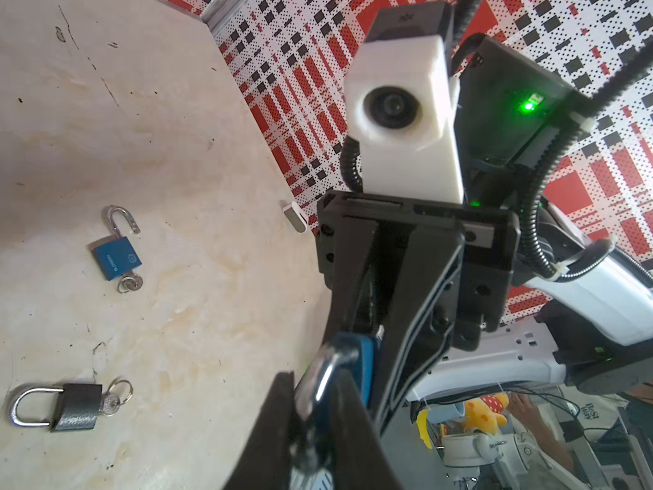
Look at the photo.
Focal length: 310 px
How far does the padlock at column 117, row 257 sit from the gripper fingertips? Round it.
Around 12 in to the padlock at column 117, row 257.
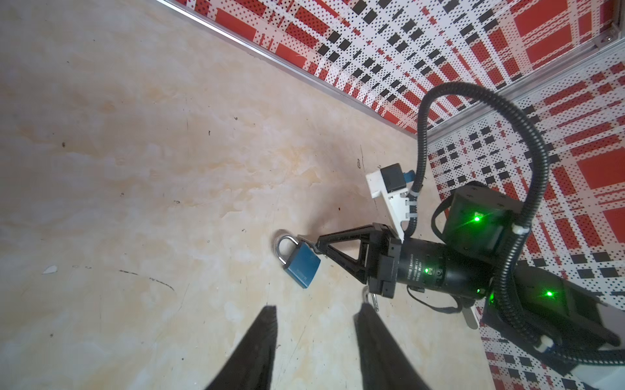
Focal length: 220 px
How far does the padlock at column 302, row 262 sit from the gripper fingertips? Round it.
Around 8 in to the padlock at column 302, row 262.
